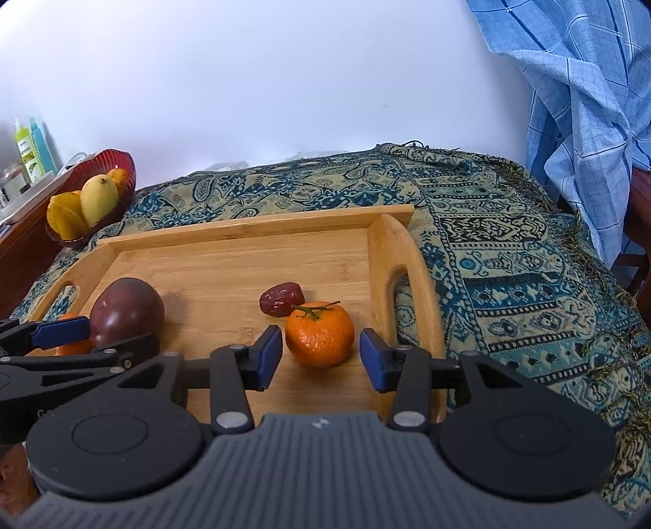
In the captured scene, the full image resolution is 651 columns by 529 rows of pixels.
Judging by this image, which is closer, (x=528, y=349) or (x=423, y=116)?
(x=528, y=349)

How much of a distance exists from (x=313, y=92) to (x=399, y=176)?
0.261 meters

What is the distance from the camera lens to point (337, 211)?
0.887ft

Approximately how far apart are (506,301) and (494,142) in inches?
18.30

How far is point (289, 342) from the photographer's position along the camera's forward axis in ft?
0.555

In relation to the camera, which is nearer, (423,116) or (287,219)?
(287,219)

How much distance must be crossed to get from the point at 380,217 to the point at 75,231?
480mm

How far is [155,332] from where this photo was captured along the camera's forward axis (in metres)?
0.192

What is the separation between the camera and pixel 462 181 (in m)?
0.348

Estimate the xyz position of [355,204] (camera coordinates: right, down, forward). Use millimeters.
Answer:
(36, -62, 332)

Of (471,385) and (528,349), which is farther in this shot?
(528,349)

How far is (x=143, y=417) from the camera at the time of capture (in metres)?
0.051

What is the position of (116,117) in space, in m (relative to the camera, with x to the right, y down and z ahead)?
(-0.486, -0.337, 0.533)

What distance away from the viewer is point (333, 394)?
158 millimetres

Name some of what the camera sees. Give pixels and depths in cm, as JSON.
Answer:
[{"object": "tangerine", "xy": [319, 333], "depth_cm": 16.1}, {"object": "date", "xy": [280, 299], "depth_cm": 19.7}]

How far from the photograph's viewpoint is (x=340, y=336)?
0.161 m

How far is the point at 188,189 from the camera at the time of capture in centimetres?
41.9

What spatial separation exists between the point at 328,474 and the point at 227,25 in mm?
632
